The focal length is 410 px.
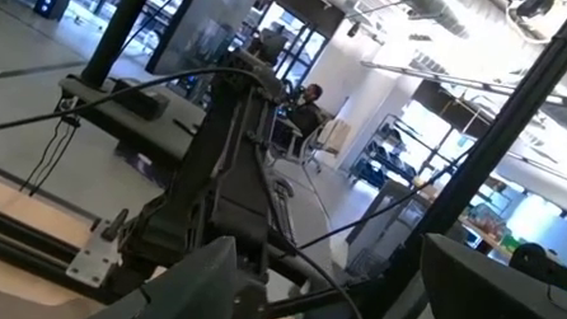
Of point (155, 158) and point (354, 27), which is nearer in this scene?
point (155, 158)

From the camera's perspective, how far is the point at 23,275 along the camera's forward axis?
1.804 feet

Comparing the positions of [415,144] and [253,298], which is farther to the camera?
[415,144]

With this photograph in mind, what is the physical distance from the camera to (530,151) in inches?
190.49

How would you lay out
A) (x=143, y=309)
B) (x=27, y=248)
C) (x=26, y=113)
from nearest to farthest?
(x=143, y=309) < (x=27, y=248) < (x=26, y=113)

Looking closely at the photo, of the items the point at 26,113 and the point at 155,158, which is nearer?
the point at 155,158

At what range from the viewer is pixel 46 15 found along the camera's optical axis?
16.054ft

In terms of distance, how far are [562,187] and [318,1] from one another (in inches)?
142.74

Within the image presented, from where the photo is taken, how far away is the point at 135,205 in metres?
2.705

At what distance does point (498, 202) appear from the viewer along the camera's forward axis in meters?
4.854

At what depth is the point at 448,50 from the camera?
483.2 centimetres

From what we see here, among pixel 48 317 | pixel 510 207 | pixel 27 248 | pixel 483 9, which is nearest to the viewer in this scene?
pixel 48 317

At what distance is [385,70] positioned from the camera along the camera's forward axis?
506.7 centimetres

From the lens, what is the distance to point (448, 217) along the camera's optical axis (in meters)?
0.621

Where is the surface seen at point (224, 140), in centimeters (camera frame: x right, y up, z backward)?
(-8.2, 2.6, -57.8)

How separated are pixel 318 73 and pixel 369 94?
688 millimetres

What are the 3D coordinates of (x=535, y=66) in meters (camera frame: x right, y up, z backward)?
(0.363, 0.133, -0.590)

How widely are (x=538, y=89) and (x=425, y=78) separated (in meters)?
4.582

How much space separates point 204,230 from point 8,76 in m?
3.662

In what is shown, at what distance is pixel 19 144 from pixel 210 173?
8.087 feet

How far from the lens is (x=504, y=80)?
4360 millimetres

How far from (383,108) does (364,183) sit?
0.960 meters

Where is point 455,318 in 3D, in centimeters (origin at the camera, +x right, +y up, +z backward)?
(3.7, -3.4, -8.6)
